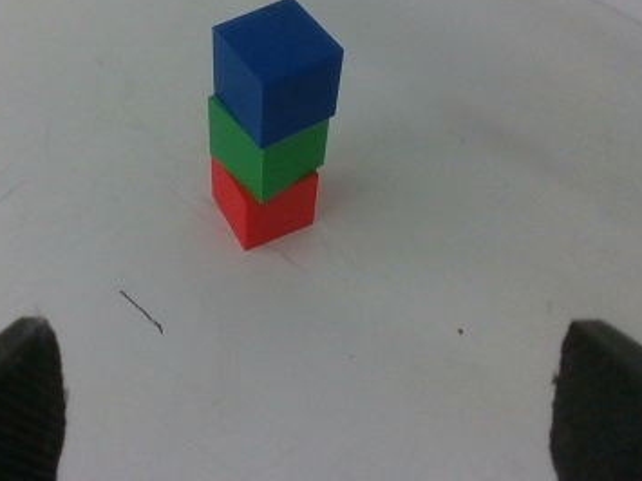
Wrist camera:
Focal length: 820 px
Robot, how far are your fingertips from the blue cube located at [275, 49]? About 11.7 inches straight-line.
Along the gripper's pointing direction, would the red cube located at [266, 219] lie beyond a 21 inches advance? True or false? false
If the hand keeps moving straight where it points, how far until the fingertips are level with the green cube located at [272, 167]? Approx. 12.6 inches.
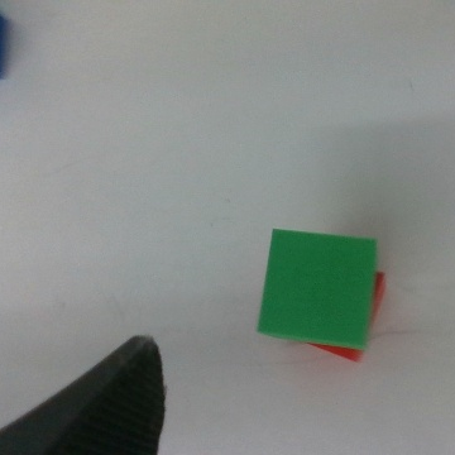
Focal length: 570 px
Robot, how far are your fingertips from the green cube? About 5.9 inches straight-line.
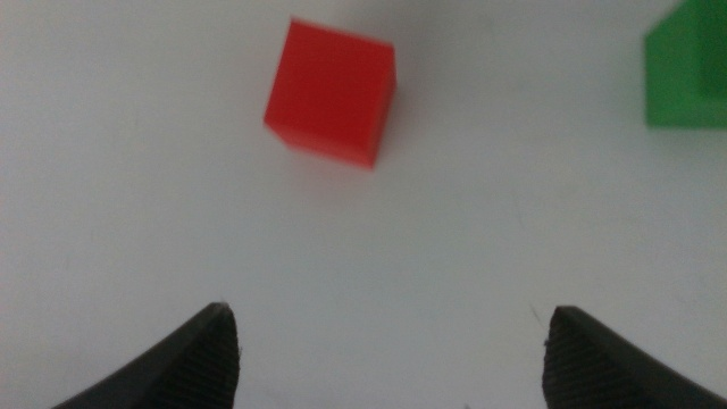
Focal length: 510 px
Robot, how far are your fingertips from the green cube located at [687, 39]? About 8.0 inches straight-line.
